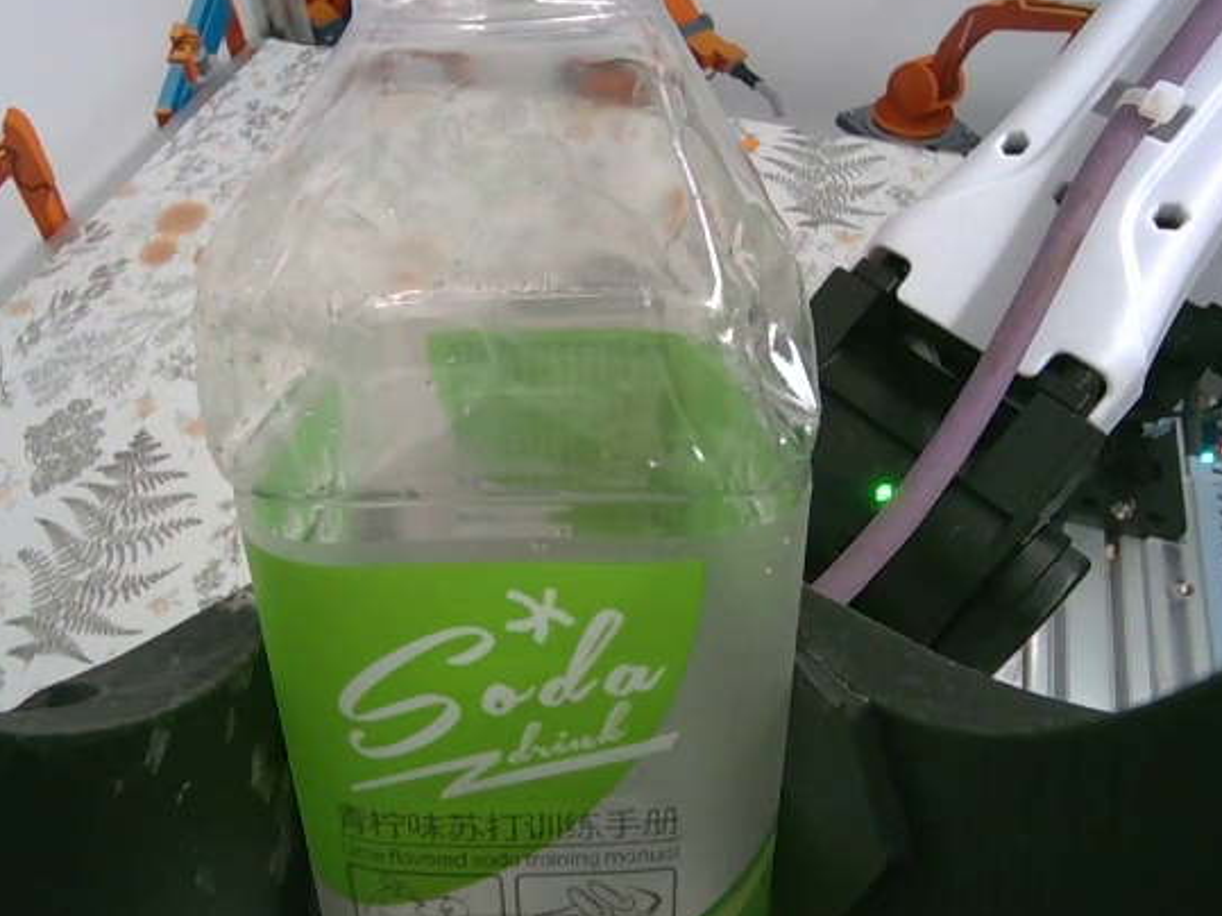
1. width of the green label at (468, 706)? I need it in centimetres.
3.6
